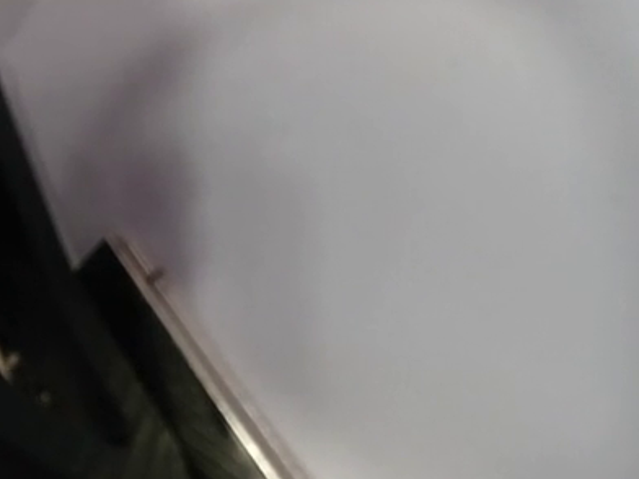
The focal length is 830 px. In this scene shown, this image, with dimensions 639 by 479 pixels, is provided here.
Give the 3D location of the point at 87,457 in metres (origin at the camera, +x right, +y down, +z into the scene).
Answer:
(-0.024, 0.023, 0.084)

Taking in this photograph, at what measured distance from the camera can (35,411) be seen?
0.257 feet

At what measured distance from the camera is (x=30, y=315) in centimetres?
9.7

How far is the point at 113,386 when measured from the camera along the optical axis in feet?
0.324

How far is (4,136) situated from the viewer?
0.100m

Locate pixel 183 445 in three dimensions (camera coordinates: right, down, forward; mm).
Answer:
(-18, 27, 108)

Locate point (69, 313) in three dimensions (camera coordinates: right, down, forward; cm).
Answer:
(-3.0, 0.9, 9.8)

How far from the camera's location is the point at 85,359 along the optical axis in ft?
0.318

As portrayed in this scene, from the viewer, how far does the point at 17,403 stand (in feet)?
0.249

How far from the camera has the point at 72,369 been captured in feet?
0.318

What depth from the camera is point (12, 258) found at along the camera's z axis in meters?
0.097

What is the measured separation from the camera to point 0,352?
0.323 ft
